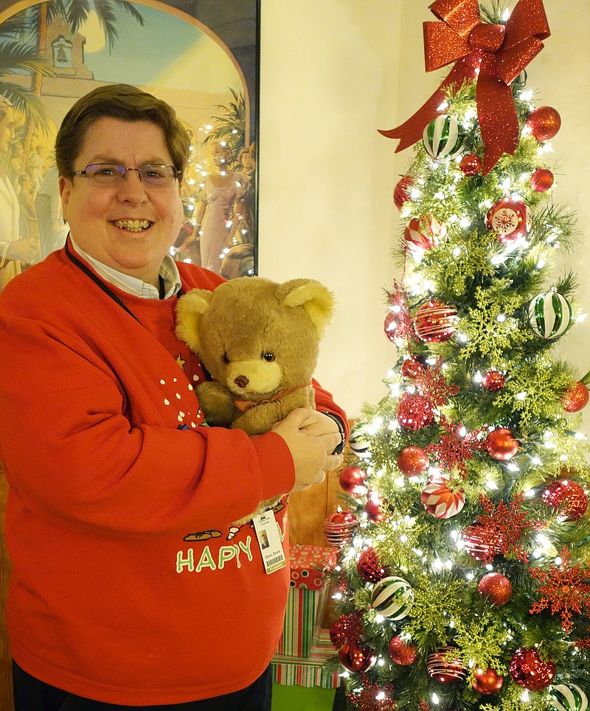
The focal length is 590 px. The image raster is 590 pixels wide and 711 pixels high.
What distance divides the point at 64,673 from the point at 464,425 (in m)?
0.98

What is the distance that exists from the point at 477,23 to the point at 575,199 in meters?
0.65

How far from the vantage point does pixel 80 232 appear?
1.03 meters

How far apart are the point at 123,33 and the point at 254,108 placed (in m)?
0.49

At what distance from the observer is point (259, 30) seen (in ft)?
6.99

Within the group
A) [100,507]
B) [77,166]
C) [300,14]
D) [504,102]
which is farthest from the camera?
[300,14]

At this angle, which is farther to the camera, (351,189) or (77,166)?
(351,189)

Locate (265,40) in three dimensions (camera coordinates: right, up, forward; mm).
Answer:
(-109, 1175, 2217)

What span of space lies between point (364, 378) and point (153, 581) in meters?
1.74

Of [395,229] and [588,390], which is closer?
[588,390]

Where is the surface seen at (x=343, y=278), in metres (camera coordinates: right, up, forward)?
(0.20, 0.33, 2.51)

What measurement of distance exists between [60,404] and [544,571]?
1152 mm

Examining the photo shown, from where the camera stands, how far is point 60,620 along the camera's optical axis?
100 cm

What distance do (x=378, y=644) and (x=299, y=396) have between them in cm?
89

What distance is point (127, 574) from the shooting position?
3.21ft

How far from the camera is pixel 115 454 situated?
853mm

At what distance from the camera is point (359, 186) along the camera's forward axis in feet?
8.16

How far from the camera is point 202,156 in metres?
2.13

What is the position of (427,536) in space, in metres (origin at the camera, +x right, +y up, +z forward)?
(0.34, -0.46, 1.52)

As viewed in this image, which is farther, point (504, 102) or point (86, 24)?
point (86, 24)

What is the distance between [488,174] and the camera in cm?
144

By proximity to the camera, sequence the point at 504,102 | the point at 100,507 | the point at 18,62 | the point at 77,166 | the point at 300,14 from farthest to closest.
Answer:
the point at 300,14
the point at 18,62
the point at 504,102
the point at 77,166
the point at 100,507

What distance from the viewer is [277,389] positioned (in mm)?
1120
